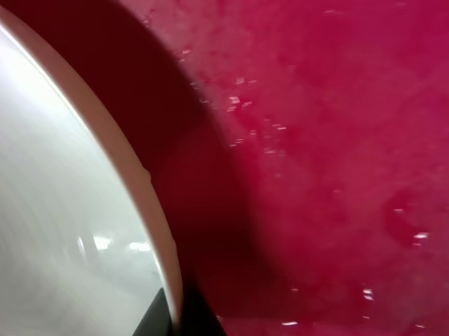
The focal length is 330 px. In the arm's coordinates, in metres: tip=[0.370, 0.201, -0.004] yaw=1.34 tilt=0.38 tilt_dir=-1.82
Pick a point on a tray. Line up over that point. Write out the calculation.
Tray: at (345, 152)
Where the gripper would land: (183, 294)
Error right in the image ≈ 0.035 m
Error up in the image ≈ 0.049 m
Image right, in the arm's axes = (cos(yaw), sin(yaw)) = (cos(1.34), sin(1.34)) = (0.229, 0.973)
Image up, in the arm's axes = (-sin(yaw), cos(yaw)) = (-0.973, 0.229)
Move = error right * image right + error up * image up = 0.035 * (0.229, 0.973) + 0.049 * (-0.973, 0.229) = (-0.040, 0.045) m
Target = tip + move = (0.370, 0.201) + (-0.040, 0.045) = (0.330, 0.246) m
Distance to move = sqrt((-0.040)^2 + 0.045^2) = 0.060 m
Lined up to begin with (within 0.02 m)? 0.060 >= 0.02, so no
